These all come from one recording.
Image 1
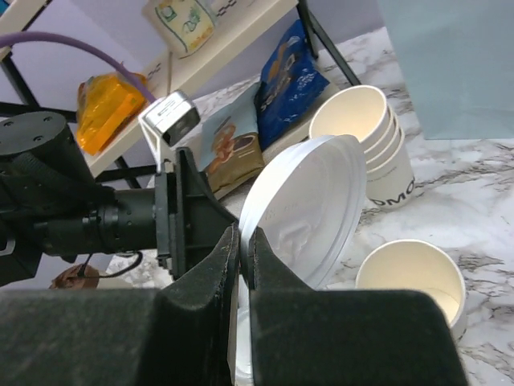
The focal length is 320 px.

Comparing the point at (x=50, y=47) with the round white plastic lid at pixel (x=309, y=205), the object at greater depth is the point at (x=50, y=47).
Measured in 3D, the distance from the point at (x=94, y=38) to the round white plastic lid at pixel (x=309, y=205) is 0.95 metres.
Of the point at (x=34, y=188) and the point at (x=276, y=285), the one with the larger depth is the point at (x=34, y=188).
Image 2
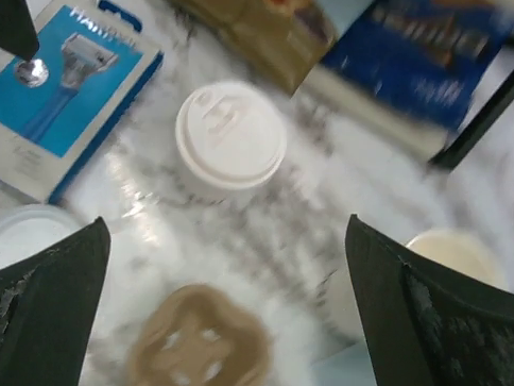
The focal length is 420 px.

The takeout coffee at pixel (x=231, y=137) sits 0.31 metres from the camera.
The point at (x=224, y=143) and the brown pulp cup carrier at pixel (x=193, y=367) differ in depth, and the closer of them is the point at (x=224, y=143).
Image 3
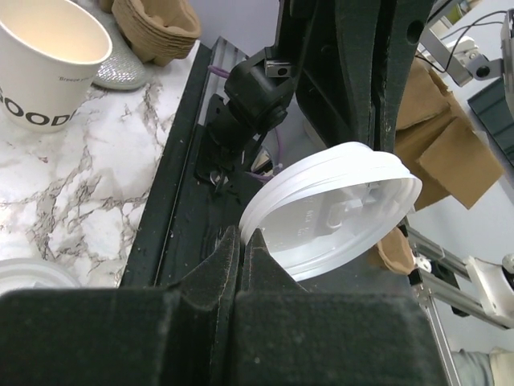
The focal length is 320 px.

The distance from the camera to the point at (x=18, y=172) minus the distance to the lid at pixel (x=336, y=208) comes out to 0.12 metres.
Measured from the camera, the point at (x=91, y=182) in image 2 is 0.38 metres away.
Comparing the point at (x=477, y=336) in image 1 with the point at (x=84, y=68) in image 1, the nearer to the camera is the point at (x=477, y=336) in image 1.
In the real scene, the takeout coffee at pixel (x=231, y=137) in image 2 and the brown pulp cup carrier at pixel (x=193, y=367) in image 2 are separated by 0.21 metres, point to point.
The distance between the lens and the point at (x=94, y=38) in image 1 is 0.86 metres.
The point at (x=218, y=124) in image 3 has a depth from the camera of 0.46 metres.
